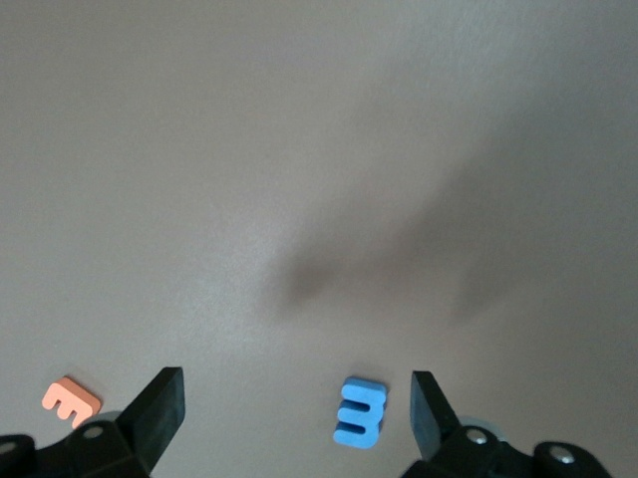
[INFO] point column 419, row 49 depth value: 0.188 meters
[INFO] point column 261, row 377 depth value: 0.223 meters
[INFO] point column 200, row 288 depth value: 0.221 meters
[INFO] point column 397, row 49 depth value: 0.190 meters
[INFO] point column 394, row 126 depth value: 0.195 meters
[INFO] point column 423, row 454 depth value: 0.132 meters
